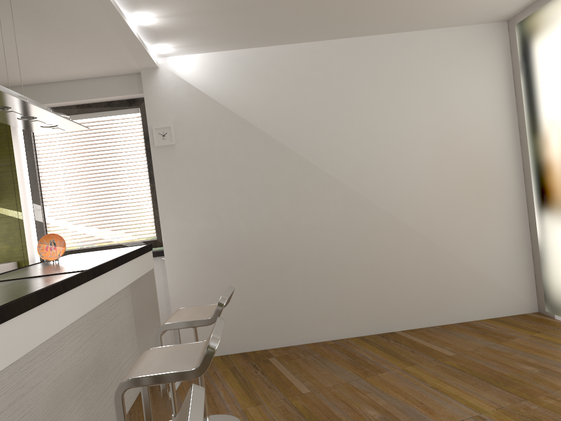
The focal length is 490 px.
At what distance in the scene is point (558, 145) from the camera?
3.98m

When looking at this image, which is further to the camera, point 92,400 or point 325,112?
point 325,112

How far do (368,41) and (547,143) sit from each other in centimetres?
179

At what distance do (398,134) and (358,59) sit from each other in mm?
778

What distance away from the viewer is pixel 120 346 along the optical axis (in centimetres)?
344

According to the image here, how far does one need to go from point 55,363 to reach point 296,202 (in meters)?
2.57

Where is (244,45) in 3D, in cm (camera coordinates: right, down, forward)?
(-32, -147, 433)

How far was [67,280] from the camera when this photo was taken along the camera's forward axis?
2.14 m

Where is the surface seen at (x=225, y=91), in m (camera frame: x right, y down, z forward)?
(-0.50, -1.08, 4.41)

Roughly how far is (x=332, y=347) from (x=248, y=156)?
6.13 feet

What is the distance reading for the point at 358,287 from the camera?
4515mm

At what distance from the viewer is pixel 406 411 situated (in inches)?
116

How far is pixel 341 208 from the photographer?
4.49 m

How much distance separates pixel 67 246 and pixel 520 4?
4.63 m

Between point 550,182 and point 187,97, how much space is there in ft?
10.7

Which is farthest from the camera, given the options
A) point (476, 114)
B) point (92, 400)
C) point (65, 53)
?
point (476, 114)

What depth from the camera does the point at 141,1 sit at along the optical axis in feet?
10.4

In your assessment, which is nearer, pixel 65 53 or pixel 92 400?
pixel 92 400

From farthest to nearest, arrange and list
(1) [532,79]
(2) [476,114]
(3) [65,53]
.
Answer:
1. (2) [476,114]
2. (1) [532,79]
3. (3) [65,53]

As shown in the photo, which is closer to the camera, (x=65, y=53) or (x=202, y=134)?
(x=65, y=53)

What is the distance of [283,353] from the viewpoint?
4310 mm

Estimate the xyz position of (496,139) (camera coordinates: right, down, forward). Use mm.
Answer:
(2023, -666, 4558)

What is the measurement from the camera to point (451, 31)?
178 inches
